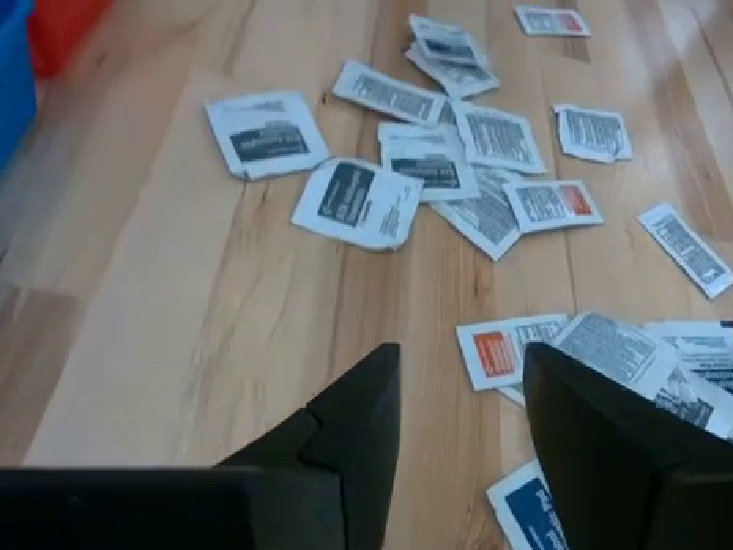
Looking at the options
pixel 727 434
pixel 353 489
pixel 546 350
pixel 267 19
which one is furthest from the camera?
pixel 267 19

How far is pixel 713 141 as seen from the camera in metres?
0.35

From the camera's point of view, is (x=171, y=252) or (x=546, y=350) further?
(x=171, y=252)

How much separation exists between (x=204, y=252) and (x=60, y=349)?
6.6 cm

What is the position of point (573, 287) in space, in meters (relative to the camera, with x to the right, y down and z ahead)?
(0.110, 0.007, 0.262)

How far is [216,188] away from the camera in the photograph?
0.26 metres

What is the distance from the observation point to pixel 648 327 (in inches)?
9.89

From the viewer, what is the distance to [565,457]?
81 mm

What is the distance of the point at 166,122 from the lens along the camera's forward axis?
0.27 meters

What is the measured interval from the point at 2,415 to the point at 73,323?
0.04 meters

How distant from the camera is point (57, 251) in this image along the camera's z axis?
0.743 ft

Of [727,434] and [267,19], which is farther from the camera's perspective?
[267,19]

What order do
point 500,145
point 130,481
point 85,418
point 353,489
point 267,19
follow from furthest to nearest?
point 267,19 > point 500,145 > point 85,418 > point 353,489 > point 130,481

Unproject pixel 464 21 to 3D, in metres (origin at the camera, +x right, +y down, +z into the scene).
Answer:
(0.072, -0.187, 0.371)

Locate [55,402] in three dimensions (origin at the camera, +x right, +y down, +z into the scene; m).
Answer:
(-0.112, 0.046, 0.196)

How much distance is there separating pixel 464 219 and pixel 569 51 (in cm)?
20.5

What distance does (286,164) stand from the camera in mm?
269

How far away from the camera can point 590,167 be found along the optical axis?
1.024 ft

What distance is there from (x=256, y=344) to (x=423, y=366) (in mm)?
72

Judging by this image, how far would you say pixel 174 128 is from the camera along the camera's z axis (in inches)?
10.69

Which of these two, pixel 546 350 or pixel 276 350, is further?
pixel 276 350

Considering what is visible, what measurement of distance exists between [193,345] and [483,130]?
20.5cm

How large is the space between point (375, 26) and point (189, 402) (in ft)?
0.89
